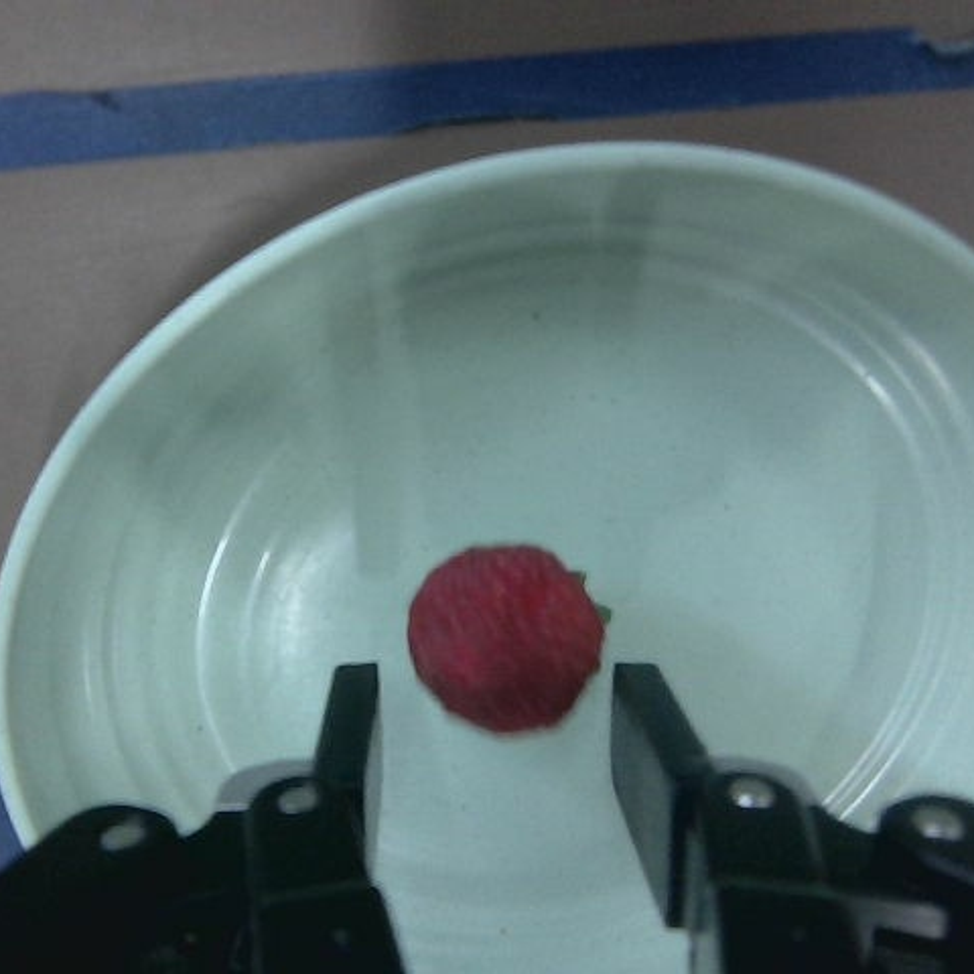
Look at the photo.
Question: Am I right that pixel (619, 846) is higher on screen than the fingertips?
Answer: no

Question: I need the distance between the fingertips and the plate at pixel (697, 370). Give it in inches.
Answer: about 2.6 in

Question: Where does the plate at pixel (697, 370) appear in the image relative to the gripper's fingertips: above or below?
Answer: above

